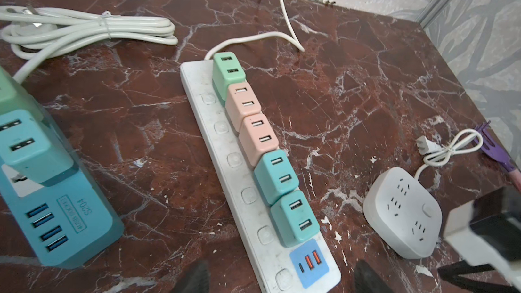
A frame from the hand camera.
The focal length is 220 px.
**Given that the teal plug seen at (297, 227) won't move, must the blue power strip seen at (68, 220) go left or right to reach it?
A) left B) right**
B

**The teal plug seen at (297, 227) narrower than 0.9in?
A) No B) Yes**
A

